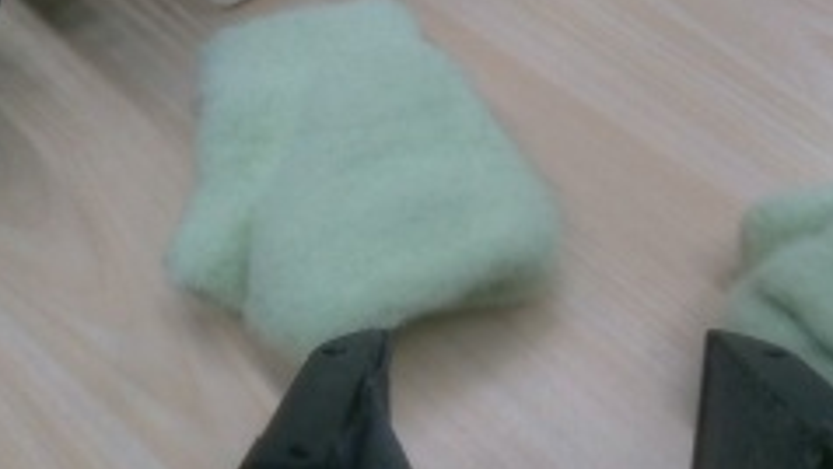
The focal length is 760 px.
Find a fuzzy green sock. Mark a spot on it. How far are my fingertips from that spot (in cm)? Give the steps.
Where the fingertips would meet: pixel (535, 380), depth ~ 11.2 cm
Fuzzy green sock: pixel (369, 222), depth ~ 16.2 cm
Ahead = object depth - fingertip depth = 16.2 - 11.2 = 5.0 cm
Right of the fingertips ~ -3.1 cm
Down from the fingertips ~ -3.1 cm
Total distance = sqrt(ahead**2 + right**2 + down**2) = sqrt(5.0**2 + (-3.1)**2 + (-3.1)**2) = 6.6 cm
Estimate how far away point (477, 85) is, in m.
0.212
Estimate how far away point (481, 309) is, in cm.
17.5
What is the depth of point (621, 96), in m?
0.207
